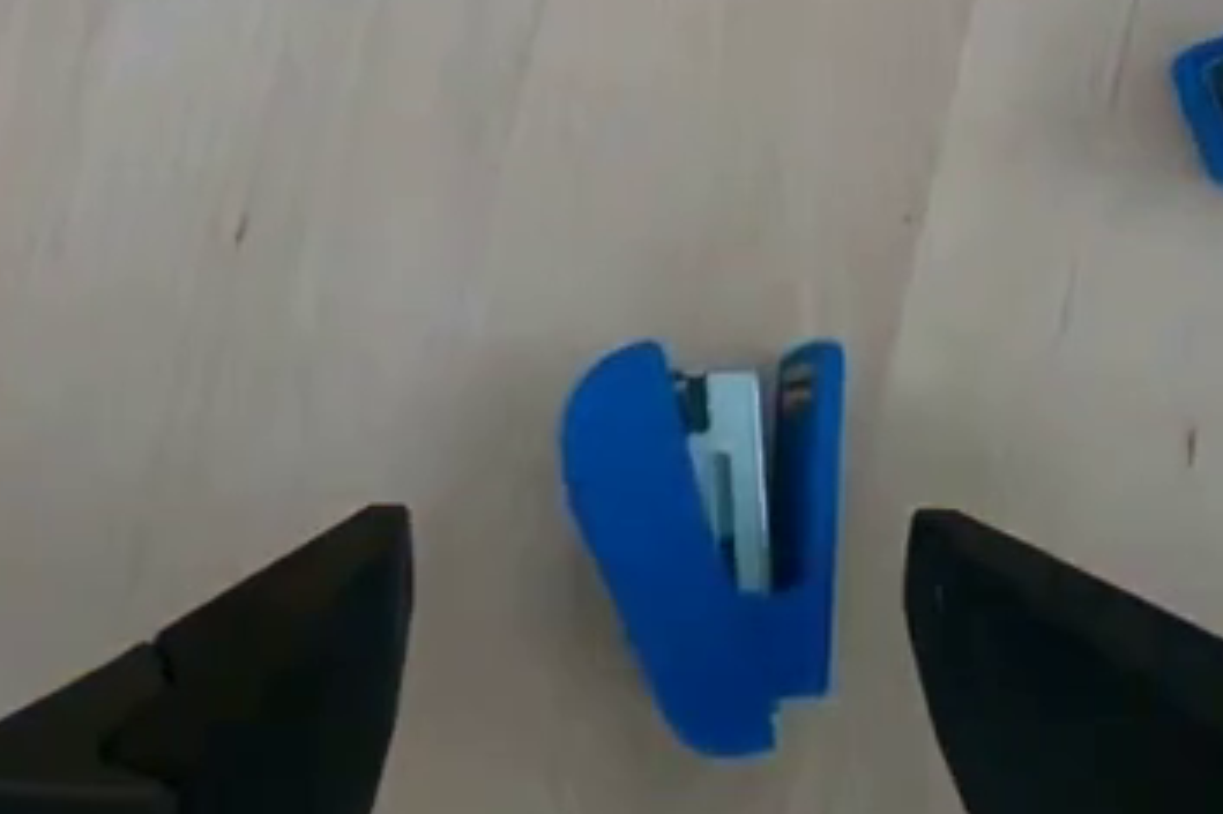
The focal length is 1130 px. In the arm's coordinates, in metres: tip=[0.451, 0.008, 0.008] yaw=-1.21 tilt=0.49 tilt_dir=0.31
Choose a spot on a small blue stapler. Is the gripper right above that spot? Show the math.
Small blue stapler: at (715, 542)
Where the gripper would land: (654, 556)
Error right in the image ≈ 0.005 m
Error up in the image ≈ 0.001 m
Image right, in the arm's axes = (cos(yaw), sin(yaw)) = (cos(-1.21), sin(-1.21)) = (0.353, -0.936)
Image up, in the arm's axes = (-sin(yaw), cos(yaw)) = (0.936, 0.353)
Move = error right × image right + error up × image up = 0.005 × (0.353, -0.936) + 0.001 × (0.936, 0.353) = (0.003, -0.004) m
New position = tip + move = (0.451, 0.008) + (0.003, -0.004) = (0.454, 0.004) m
Distance to move = √(0.003² + (-0.004)²) = 0.005 m
Lined up (within 0.02 m)? 0.005 < 0.02, so yes
